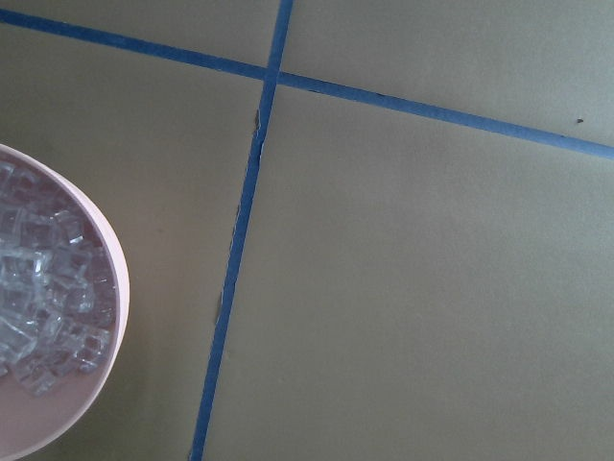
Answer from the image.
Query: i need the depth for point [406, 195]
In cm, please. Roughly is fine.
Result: 37 cm
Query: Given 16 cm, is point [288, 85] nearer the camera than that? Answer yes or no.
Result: No
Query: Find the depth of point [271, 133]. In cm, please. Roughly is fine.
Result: 36 cm
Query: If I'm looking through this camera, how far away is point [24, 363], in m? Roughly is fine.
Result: 0.32 m
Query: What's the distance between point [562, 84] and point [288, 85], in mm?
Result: 230 mm
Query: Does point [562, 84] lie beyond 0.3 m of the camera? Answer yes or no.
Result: Yes
